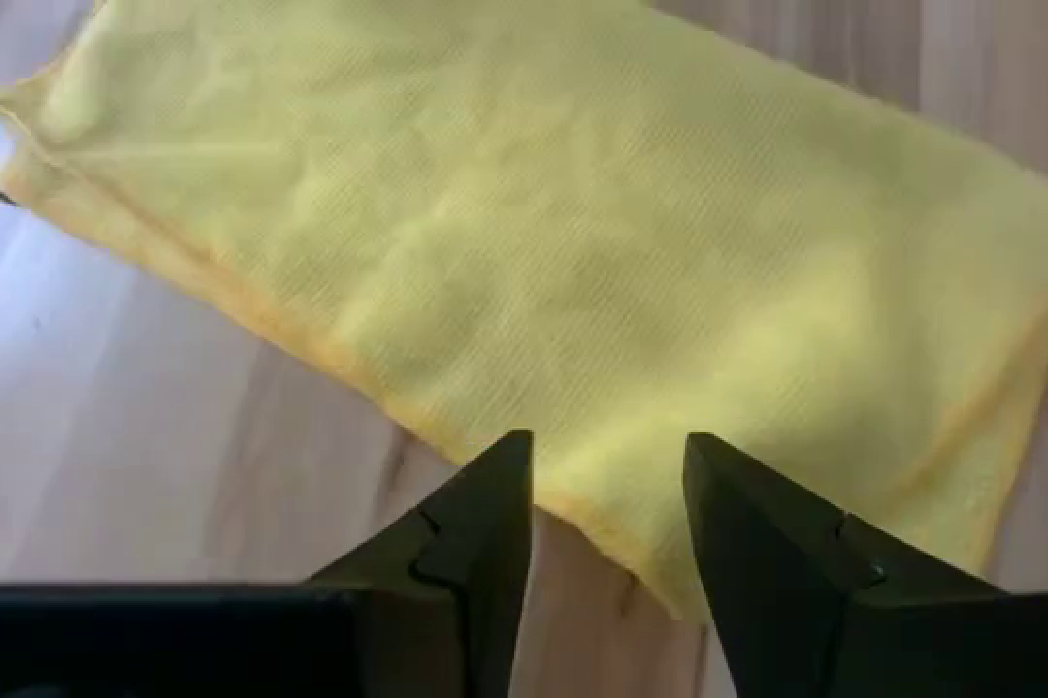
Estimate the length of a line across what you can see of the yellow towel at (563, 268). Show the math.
True size: about 29.4 cm
Edge pixels: (63, 59), (1019, 459)
Apparent size = sqrt((1019 - 63)^2 + (459 - 59)^2) = 1036 px
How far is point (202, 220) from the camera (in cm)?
17.3
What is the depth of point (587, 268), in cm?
16.0
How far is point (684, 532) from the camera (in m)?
0.138
